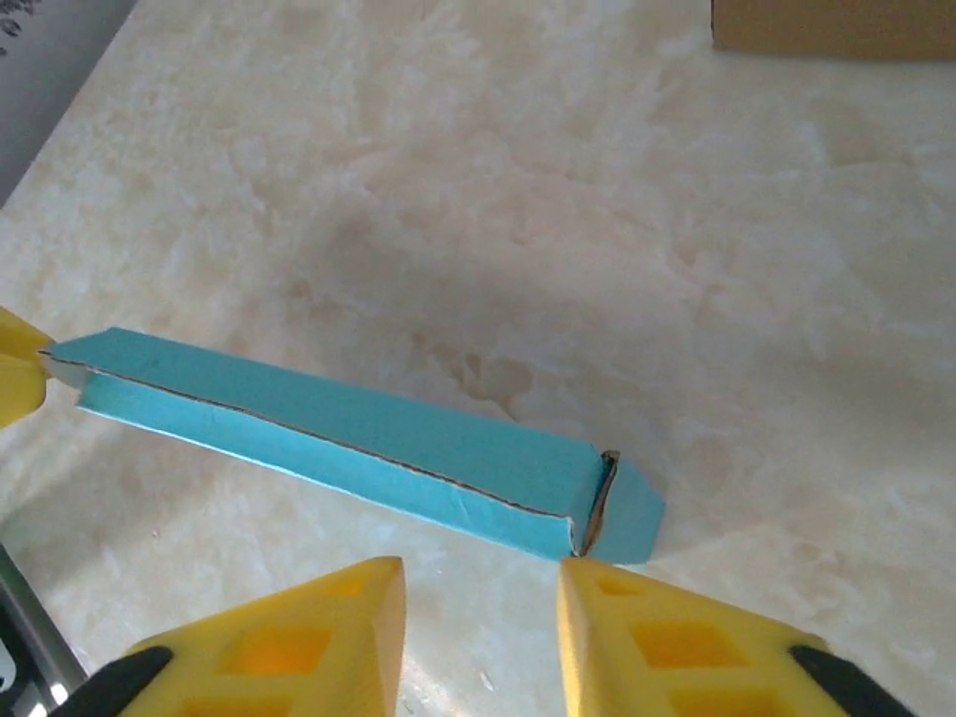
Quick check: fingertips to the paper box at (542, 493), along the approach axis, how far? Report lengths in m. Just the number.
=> 0.046
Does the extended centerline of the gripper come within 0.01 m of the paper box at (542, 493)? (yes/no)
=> no
